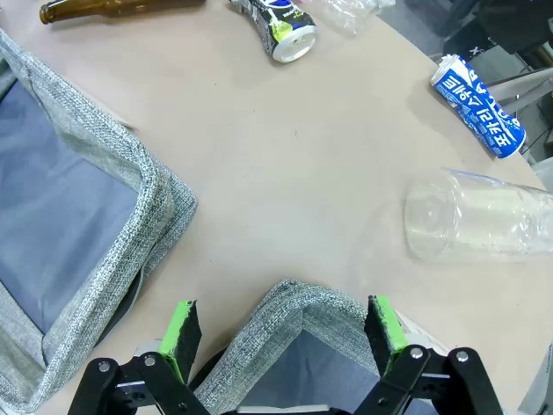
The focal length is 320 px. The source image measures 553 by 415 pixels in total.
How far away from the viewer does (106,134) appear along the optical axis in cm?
15.4

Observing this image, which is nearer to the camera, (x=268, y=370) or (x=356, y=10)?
(x=268, y=370)

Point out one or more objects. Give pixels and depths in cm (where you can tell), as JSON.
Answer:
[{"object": "blue-and-white can", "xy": [478, 106], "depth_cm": 29.2}, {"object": "crushed black-and-silver can", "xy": [281, 24], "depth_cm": 25.8}, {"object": "clear plastic bottle", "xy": [475, 218]}]

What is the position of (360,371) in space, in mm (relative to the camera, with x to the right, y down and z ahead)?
(76, 146, 251)

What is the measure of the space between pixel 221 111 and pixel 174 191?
8.8 centimetres

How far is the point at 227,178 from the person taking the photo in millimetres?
273

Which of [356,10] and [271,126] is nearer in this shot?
[271,126]

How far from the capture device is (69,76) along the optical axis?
267 mm

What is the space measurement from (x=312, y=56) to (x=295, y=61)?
0.021m

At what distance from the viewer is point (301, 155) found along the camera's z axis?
0.942 ft

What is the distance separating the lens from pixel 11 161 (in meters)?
0.237

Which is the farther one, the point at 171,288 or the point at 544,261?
the point at 544,261

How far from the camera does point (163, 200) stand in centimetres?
17.6

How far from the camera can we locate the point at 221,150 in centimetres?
27.7

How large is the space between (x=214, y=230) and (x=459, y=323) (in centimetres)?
26.9

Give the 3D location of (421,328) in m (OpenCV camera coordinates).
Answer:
(0.144, 0.119, 0.277)

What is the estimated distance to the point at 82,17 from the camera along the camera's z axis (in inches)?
11.06

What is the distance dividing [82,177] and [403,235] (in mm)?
306
